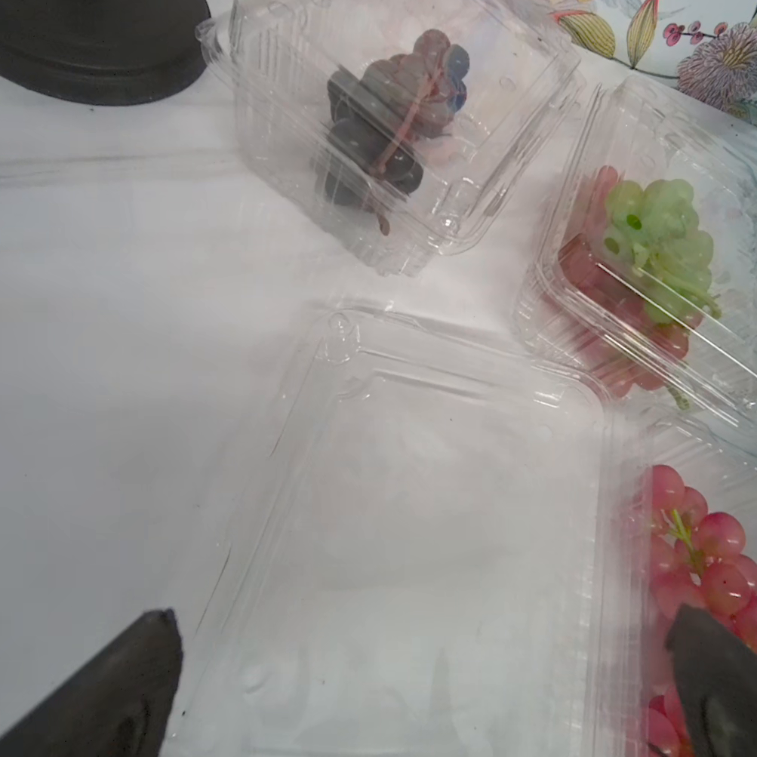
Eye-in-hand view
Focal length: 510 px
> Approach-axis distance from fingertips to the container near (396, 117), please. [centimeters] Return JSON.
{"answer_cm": 17.1}
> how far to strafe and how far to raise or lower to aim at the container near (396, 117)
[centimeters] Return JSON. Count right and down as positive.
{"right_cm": -1.3, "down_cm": -7.4}
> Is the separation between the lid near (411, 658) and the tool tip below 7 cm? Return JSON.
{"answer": false}
